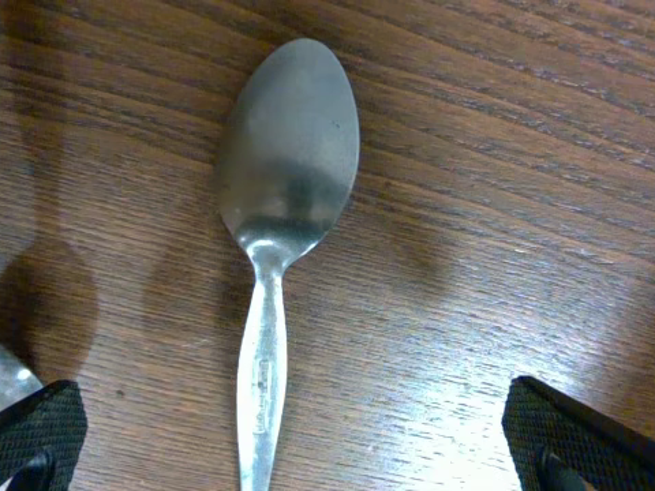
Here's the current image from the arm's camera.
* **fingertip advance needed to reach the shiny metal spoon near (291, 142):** 1.5 centimetres.
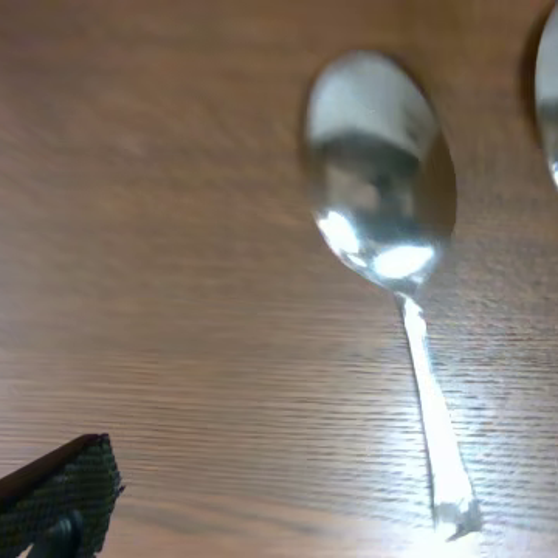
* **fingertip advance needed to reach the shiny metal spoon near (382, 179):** 7.5 centimetres.
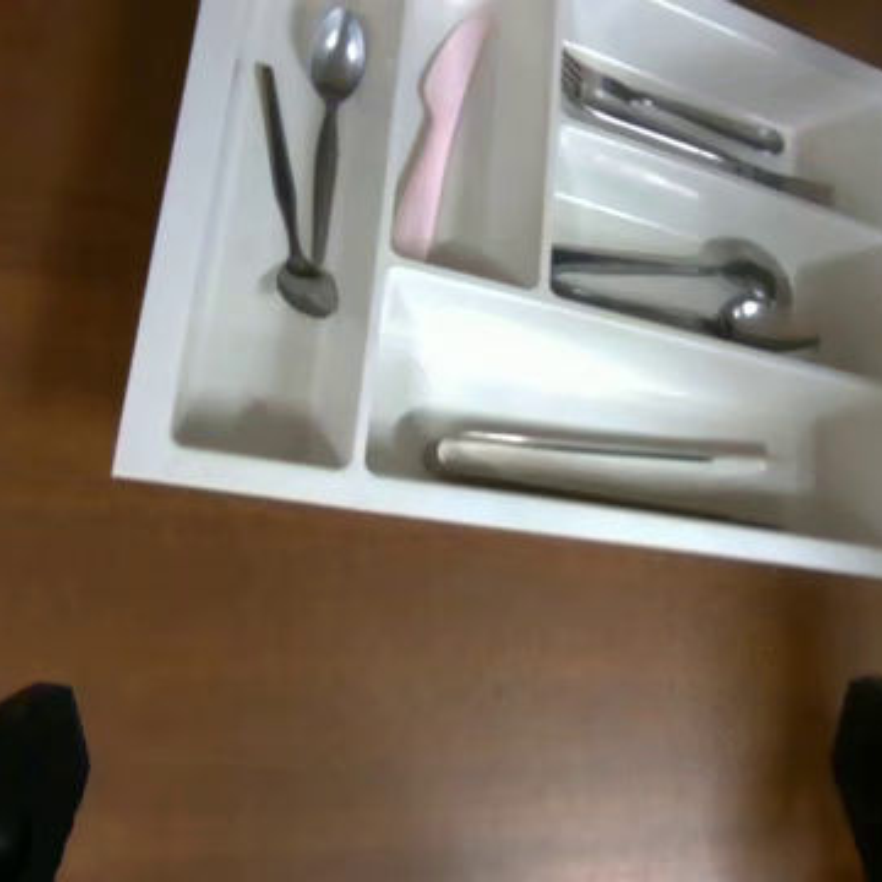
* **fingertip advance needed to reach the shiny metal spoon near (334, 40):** 37.5 centimetres.
